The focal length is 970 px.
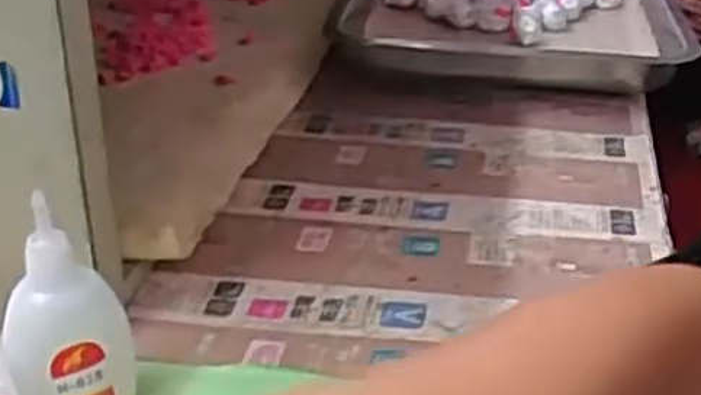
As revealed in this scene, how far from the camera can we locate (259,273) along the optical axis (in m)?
0.48

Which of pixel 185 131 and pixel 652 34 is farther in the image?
pixel 652 34

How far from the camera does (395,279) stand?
468mm

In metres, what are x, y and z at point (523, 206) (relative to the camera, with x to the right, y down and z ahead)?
(0.093, 0.005, 0.513)

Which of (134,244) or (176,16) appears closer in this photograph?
(134,244)

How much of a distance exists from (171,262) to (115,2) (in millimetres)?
347

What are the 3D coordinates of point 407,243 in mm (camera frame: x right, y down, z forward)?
(29, 23, 495)

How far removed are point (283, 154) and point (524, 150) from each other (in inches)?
5.57

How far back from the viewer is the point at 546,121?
23.43 inches

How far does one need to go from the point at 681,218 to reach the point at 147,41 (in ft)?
1.87

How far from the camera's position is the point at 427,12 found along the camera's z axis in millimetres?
723

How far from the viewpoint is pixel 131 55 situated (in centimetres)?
67.3

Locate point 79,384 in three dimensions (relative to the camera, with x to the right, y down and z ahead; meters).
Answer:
(-0.099, 0.069, 0.383)

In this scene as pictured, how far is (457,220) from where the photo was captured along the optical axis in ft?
1.67

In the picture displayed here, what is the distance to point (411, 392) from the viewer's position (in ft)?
0.61

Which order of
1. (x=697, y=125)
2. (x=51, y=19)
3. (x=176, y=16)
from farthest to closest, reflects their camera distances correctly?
(x=697, y=125) > (x=176, y=16) > (x=51, y=19)

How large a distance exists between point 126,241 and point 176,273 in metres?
0.03

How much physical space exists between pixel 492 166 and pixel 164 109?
0.20 meters

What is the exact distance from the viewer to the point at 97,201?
0.43 meters

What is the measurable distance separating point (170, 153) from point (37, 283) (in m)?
0.19

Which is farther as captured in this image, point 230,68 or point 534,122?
point 230,68

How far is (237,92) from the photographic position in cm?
62.2

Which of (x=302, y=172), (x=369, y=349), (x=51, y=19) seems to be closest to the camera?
(x=51, y=19)
